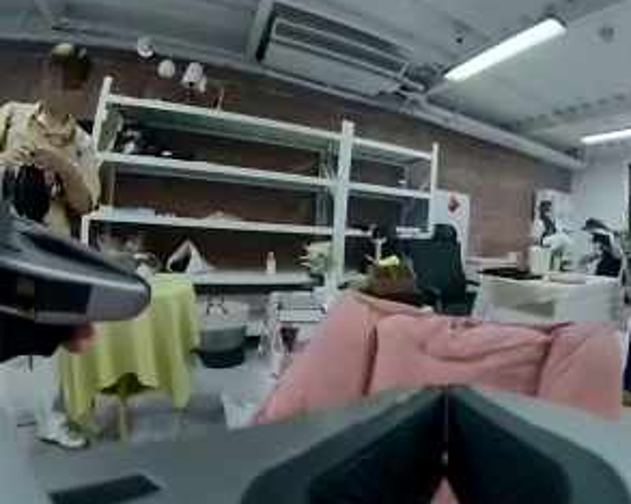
Which is the closer of the two, the spot at pixel (x=498, y=222) or the spot at pixel (x=321, y=85)? Answer in a sentence.
Answer: The spot at pixel (x=321, y=85) is closer to the camera.
Which object, the spot at pixel (x=449, y=291) or the spot at pixel (x=464, y=328), has more distance to the camera? Answer in a sentence.
Answer: I think the spot at pixel (x=449, y=291).
What depth does the camera see the spot at pixel (x=561, y=108) at? Use feet. Answer in a sentence.
Answer: I'd say 10.2 ft.
How far is the spot at pixel (x=229, y=65) from where the picture was taken? Use feet. Tell me briefly.
Answer: Depth: 9.8 ft.
For this image, determine the depth of the spot at pixel (x=586, y=128). Use feet. Tell me briefly.
Answer: Depth: 10.2 ft.
how far is it the spot at pixel (x=229, y=65) to the spot at pixel (x=561, y=108)
Use feet. Tell me briefly.
Answer: Looks like 12.9 ft.
